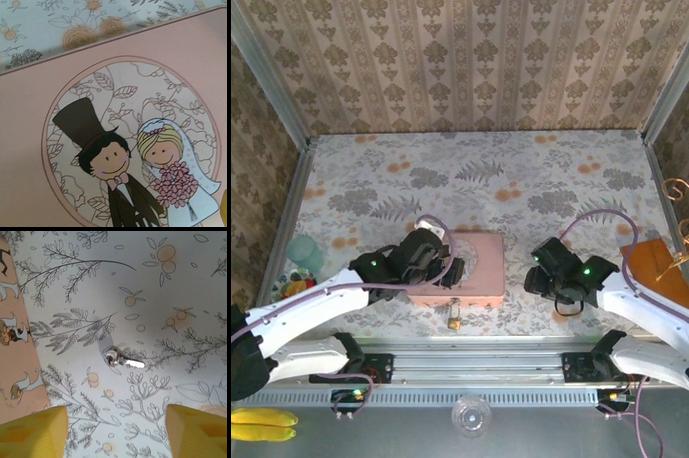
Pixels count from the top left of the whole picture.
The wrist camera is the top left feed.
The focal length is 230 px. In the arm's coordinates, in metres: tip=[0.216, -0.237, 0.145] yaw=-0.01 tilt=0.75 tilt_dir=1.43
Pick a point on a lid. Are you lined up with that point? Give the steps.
Lid: at (1, 131)
Spot straight below the gripper: (97, 198)
Offset right in the picture ≈ -0.060 m
Offset up in the picture ≈ 0.040 m
Picture right, in the arm's axes = (cos(yaw), sin(yaw)) = (cos(-0.01), sin(-0.01)) = (1.000, -0.010)
Picture up, in the arm's axes = (-sin(yaw), cos(yaw)) = (0.010, 1.000)
Move = offset right × picture right + offset up × picture up = -0.060 × (1.000, -0.010) + 0.040 × (0.010, 1.000) = (-0.060, 0.041) m
Goal = tip + move = (0.216, -0.237) + (-0.060, 0.041) = (0.156, -0.196) m
Length of the move = √((-0.060)² + 0.041²) = 0.073 m
Lined up (within 0.02 m)? 0.073 ≥ 0.02, so no
